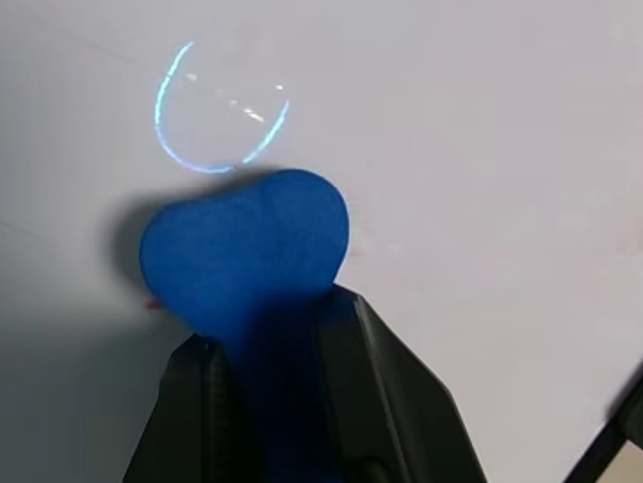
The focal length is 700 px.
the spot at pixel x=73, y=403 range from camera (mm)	154
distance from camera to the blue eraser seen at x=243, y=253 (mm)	125
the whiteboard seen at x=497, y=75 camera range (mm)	147
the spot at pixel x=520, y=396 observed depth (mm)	165
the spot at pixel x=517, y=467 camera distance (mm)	170
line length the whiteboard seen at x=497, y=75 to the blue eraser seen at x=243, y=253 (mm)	65
